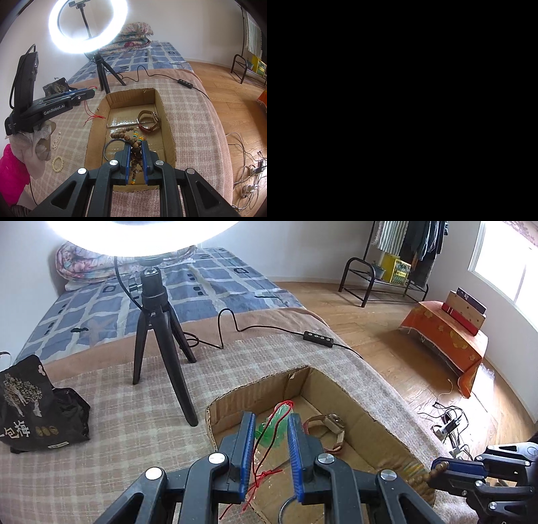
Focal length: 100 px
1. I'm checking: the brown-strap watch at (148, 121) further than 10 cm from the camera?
yes
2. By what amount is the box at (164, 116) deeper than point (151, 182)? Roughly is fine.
17 cm
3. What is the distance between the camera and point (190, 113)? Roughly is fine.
28 cm
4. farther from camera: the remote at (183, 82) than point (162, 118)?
yes
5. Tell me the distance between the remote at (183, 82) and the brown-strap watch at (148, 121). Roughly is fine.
25 cm
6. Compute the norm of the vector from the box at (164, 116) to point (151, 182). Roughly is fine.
19 cm
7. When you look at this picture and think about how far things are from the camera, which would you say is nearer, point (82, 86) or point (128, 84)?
point (128, 84)
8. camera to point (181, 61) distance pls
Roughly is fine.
61 cm
